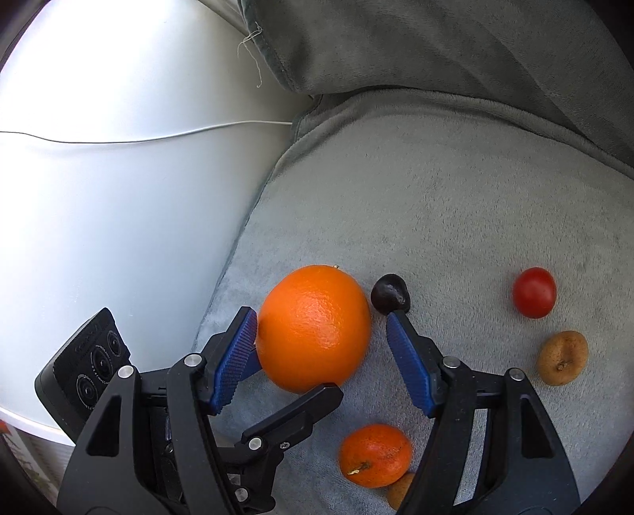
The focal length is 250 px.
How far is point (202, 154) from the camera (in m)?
0.21
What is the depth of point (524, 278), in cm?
8.5
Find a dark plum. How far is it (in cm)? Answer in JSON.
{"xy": [390, 294], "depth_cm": 12.4}
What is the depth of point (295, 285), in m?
0.12
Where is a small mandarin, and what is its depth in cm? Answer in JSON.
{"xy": [375, 456], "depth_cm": 8.7}
